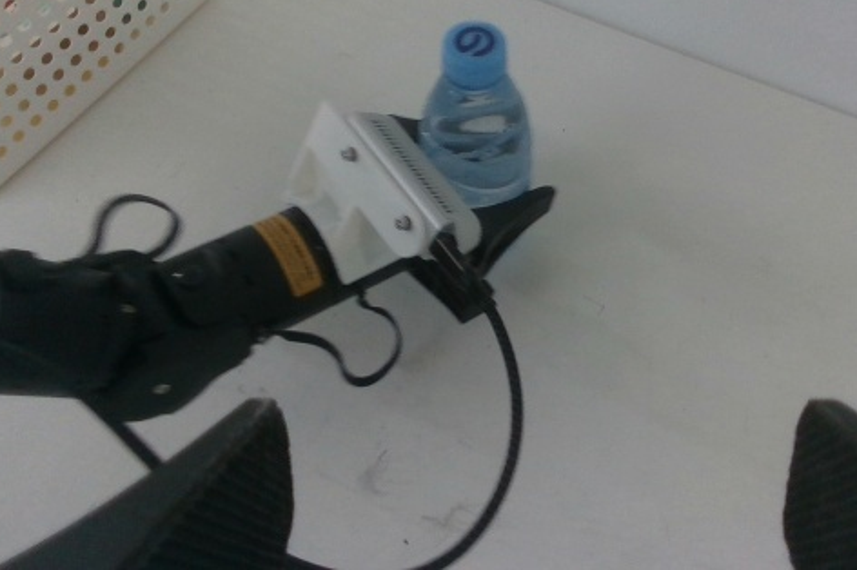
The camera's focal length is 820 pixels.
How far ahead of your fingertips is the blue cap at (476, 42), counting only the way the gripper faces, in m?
Roughly 0.277 m
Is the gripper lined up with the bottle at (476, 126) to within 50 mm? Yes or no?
Yes
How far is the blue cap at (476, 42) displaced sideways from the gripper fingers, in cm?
1.6 cm left
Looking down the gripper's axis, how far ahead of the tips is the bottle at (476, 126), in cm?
Roughly 28.4 cm
